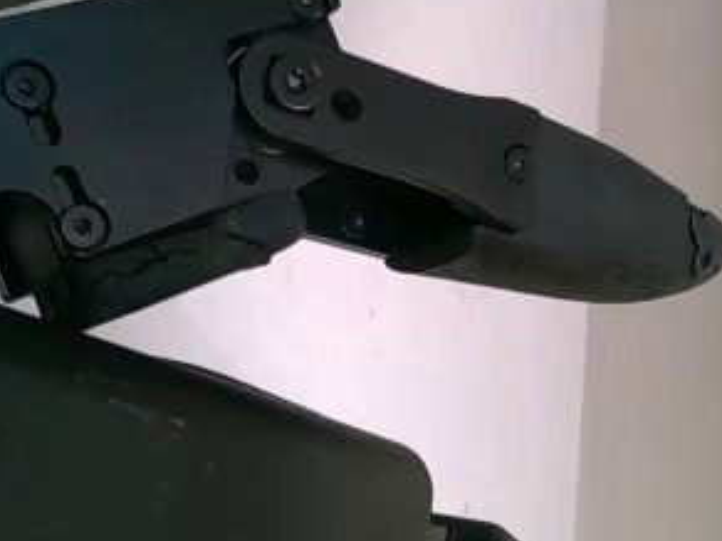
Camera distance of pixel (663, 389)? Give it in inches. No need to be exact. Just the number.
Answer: 26
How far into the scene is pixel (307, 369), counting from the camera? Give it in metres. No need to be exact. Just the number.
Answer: 0.38
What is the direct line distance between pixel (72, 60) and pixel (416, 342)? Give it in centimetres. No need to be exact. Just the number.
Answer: 40
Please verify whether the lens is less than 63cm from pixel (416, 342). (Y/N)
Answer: Y
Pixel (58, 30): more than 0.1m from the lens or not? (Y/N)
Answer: N
